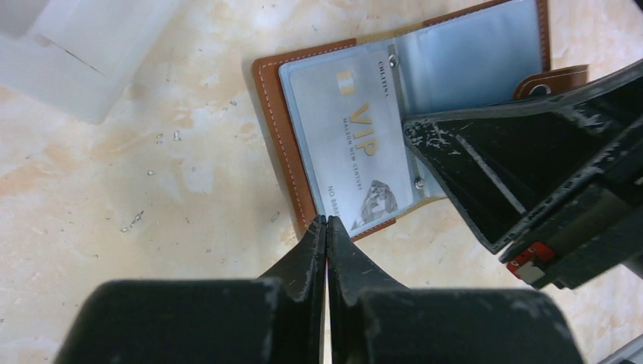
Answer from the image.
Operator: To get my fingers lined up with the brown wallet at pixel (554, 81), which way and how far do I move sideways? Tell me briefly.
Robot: About 109 millimeters right.
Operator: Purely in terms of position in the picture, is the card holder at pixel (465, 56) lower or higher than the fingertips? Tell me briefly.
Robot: In the picture, the card holder at pixel (465, 56) appears higher than the fingertips.
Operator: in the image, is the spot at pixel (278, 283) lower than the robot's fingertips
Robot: Yes.
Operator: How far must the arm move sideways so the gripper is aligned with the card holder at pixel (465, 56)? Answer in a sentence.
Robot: I'd say 68 millimeters right.
